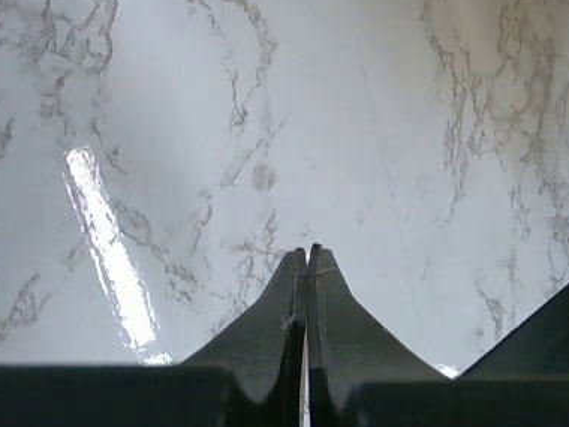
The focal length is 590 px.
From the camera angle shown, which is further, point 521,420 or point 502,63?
point 502,63

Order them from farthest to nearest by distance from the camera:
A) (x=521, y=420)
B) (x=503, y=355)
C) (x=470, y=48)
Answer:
(x=503, y=355) → (x=470, y=48) → (x=521, y=420)

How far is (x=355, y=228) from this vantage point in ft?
1.037

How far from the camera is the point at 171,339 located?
257 mm

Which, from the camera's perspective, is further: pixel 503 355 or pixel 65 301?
pixel 503 355

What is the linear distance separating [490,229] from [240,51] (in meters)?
0.215

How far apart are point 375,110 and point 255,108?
78 millimetres

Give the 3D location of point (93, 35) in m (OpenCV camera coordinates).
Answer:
(-0.074, -0.070, 0.230)

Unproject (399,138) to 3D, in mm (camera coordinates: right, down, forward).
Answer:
(65, -43, 331)

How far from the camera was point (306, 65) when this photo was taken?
0.290 metres

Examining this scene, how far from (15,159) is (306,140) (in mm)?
134

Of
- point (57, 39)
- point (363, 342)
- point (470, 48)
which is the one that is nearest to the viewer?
point (363, 342)

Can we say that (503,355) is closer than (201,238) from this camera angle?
No

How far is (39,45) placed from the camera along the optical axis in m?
0.219

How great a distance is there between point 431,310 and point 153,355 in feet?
0.585

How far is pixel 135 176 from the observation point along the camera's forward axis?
0.799 ft

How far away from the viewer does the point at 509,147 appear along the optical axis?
0.395m

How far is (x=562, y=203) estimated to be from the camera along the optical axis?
439 mm

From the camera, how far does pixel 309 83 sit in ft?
0.958

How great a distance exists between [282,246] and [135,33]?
0.389 ft

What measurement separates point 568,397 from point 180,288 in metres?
0.230

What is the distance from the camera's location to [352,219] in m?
0.314

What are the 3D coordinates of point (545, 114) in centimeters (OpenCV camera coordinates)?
(19.2, -7.3, 42.0)
